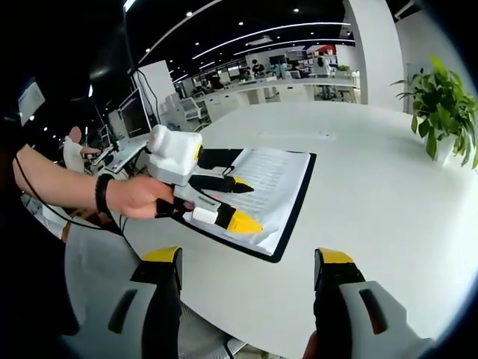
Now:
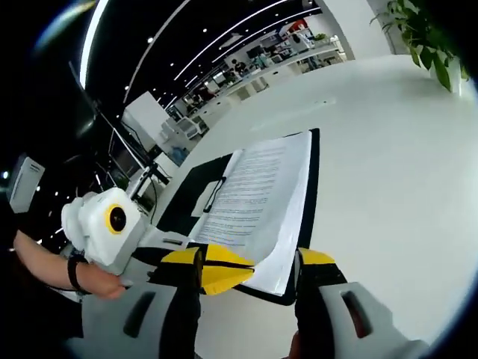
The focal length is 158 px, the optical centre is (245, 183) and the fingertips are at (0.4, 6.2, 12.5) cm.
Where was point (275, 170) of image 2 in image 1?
[278, 174]
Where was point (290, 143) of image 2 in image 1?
[292, 158]
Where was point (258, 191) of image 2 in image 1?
[264, 185]
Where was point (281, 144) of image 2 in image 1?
[285, 157]
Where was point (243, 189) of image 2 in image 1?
[252, 180]
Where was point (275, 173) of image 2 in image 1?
[279, 177]
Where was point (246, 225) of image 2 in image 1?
[254, 206]
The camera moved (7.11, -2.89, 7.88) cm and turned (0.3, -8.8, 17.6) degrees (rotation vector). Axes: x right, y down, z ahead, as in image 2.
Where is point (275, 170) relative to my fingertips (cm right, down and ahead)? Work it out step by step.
In image 1: (278, 174)
Lens distortion: small
Corrected for the turn = (278, 174) rotated by (-0.3, 8.8, -17.6) degrees = (300, 161)
Shift in x = 300 - 275 = 25 px
Pixels from centre = 300 - 245 = 55 px
Depth = (focal length * move right - pixels from centre * move ahead) / shift = (158 * 7.11 - 55 * 7.88) / 25 = (1123.38 - 433.4) / 25 = 689.98 / 25 = 27.6 cm
Right of the camera = (x - centre x) * depth / focal length = (275 - 245) * 27.6 / 158 = 5.2 cm
Down from the camera = (y - centre y) * depth / focal length = (170 - 183) * 27.6 / 158 = -2.3 cm
From the fingertips = (right, down, depth) - fingertips = (5.2, -2.3, 27.6) - (0.4, 6.2, 12.5) = (4.8, -8.5, 15.1) cm
Between the fingers? no
